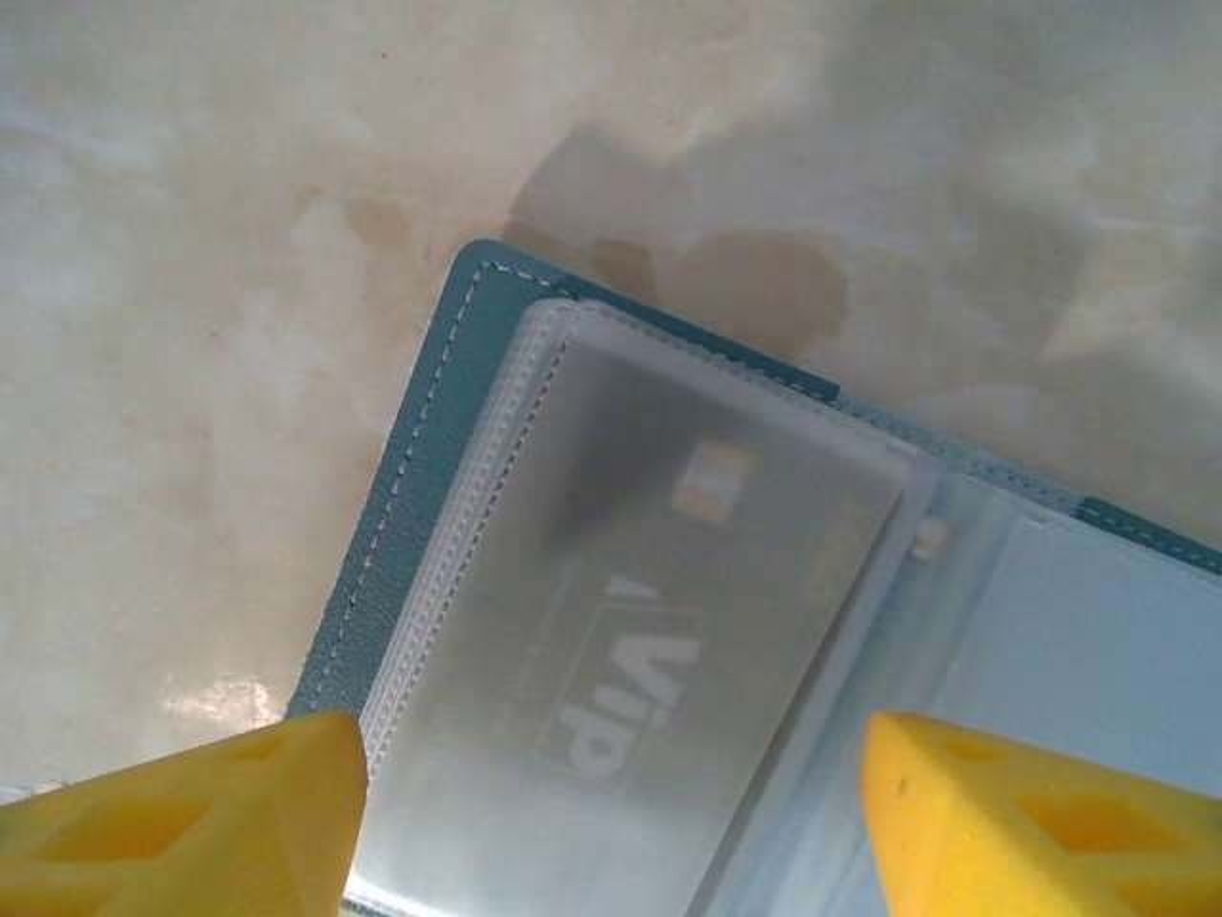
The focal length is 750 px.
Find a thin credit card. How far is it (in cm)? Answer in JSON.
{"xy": [676, 524], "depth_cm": 10.6}
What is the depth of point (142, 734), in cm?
11.7
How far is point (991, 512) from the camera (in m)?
0.110
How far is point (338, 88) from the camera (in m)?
0.108
